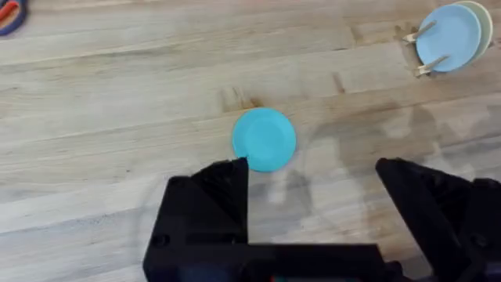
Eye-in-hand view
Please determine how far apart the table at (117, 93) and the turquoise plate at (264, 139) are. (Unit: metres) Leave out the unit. 0.270
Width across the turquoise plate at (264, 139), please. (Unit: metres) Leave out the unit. 0.116
